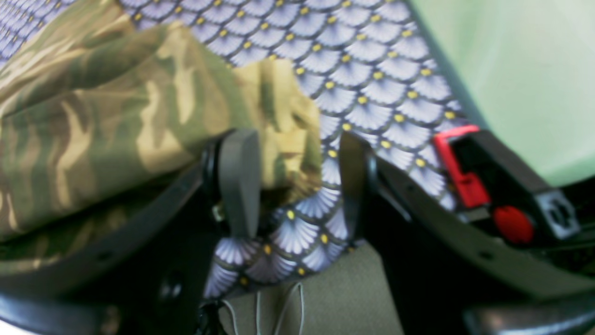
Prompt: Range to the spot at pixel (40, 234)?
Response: Close to 163 mm.

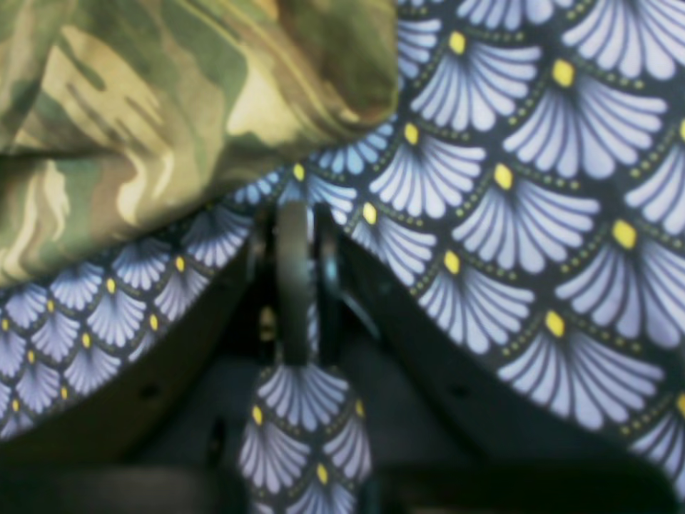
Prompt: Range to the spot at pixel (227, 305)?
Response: Close to 75 mm.

